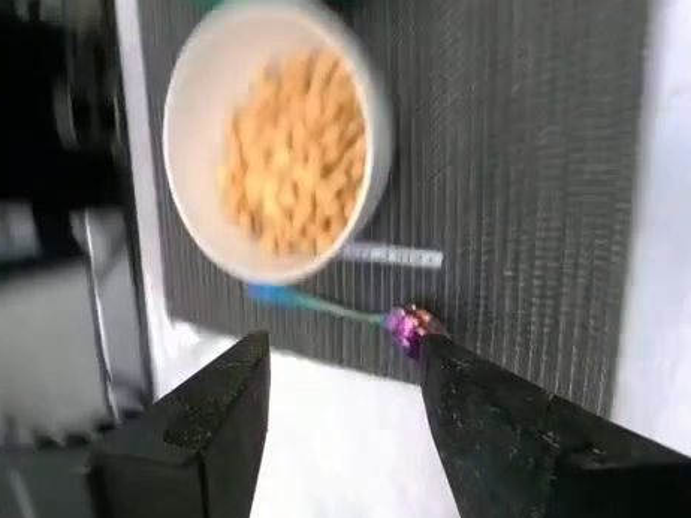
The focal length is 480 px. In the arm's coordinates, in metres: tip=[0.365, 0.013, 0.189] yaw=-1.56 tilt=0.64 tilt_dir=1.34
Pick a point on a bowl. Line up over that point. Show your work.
Bowl: at (272, 148)
Spot straight below the gripper: (534, 244)
Gap right in the picture ≈ -0.154 m
Gap up in the picture ≈ 0.053 m
Picture right, in the arm's axes = (cos(yaw), sin(yaw)) = (cos(-1.56), sin(-1.56)) = (0.011, -1.000)
Picture up, in the arm's axes = (-sin(yaw), cos(yaw)) = (1.000, 0.011)
Move = gap right * picture right + gap up * picture up = -0.154 * (0.011, -1.000) + 0.053 * (1.000, 0.011) = (0.051, 0.155) m
New position = tip + move = (0.365, 0.013) + (0.051, 0.155) = (0.416, 0.168) m
Distance to move = sqrt(0.051^2 + 0.155^2) = 0.163 m
Lined up before moving (within 0.02 m)? 0.163 >= 0.02, so no
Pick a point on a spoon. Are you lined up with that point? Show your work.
Spoon: at (406, 324)
Spot straight below the gripper: (534, 244)
Gap right in the picture ≈ -0.069 m
Gap up in the picture ≈ -0.057 m
Picture right, in the arm's axes = (cos(yaw), sin(yaw)) = (cos(-1.56), sin(-1.56)) = (0.011, -1.000)
Picture up, in the arm's axes = (-sin(yaw), cos(yaw)) = (1.000, 0.011)
Move = gap right * picture right + gap up * picture up = -0.069 * (0.011, -1.000) + (-0.057) * (1.000, 0.011) = (-0.058, 0.068) m
New position = tip + move = (0.365, 0.013) + (-0.058, 0.068) = (0.307, 0.081) m
Distance to move = sqrt((-0.058)^2 + 0.068^2) = 0.089 m
Lined up (within 0.02 m)? 0.089 >= 0.02, so no
